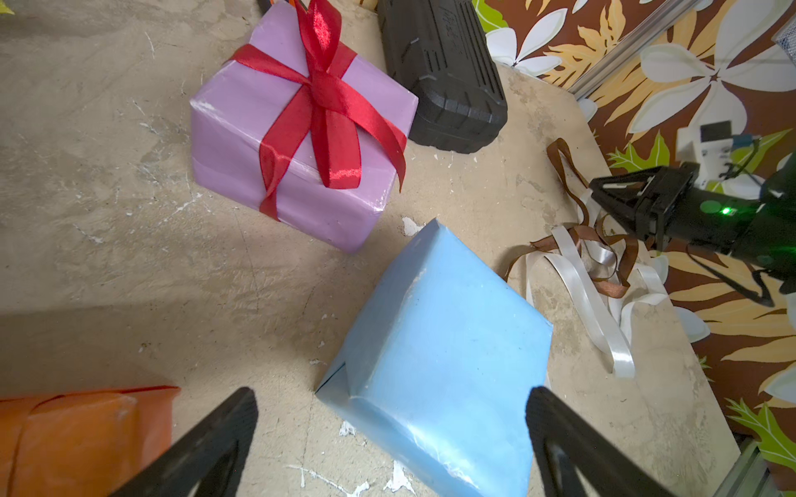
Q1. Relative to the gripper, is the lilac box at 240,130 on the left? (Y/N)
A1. Y

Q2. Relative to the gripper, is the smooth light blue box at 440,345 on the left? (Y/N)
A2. N

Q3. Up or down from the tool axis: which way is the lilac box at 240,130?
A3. up

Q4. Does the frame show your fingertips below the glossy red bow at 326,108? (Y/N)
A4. Y

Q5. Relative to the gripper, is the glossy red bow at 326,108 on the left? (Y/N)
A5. Y

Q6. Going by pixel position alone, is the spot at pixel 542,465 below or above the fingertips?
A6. below

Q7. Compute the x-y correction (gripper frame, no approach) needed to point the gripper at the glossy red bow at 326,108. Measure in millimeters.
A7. 44 mm to the left, 81 mm up

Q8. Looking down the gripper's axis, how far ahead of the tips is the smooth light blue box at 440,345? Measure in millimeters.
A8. around 69 mm

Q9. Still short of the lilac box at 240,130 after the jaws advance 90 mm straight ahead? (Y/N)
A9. Y

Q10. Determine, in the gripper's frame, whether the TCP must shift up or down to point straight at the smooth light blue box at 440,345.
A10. down

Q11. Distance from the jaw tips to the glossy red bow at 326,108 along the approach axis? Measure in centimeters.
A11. around 13.4 cm

